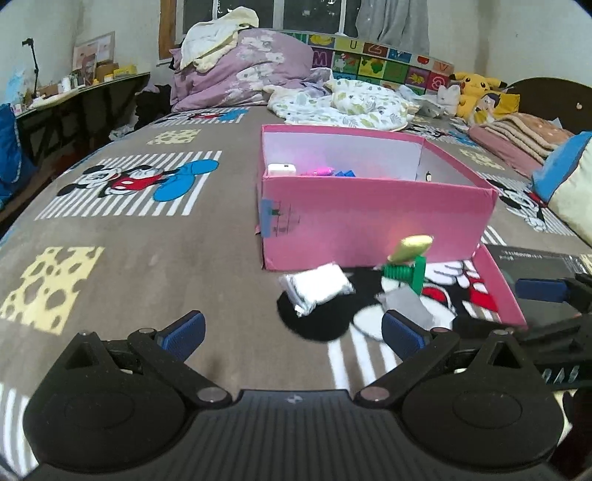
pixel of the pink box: (374, 218)
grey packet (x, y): (407, 304)
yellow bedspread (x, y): Yellow bedspread not visible
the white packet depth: 26.5 cm
